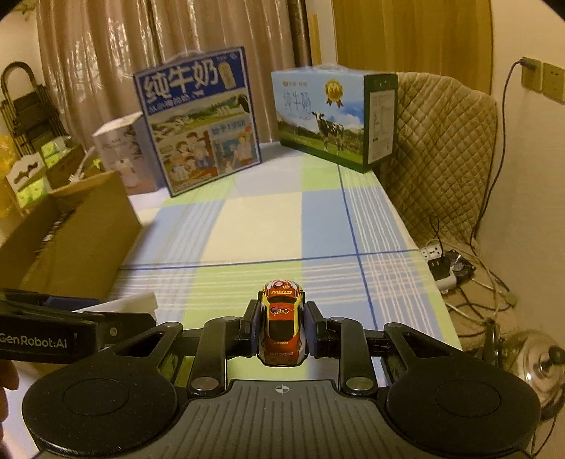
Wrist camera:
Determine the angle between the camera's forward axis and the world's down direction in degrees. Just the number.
52
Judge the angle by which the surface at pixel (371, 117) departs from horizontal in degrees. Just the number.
90
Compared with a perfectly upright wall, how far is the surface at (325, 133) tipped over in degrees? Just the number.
0
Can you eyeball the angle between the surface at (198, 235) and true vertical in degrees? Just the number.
90
